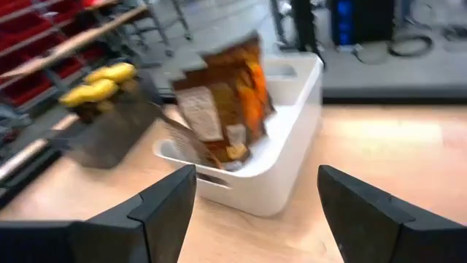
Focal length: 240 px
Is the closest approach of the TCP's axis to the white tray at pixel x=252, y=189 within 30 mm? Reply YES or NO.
NO
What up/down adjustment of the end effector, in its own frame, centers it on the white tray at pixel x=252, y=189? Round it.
down by 6 cm
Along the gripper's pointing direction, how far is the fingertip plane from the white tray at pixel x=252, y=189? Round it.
8 cm
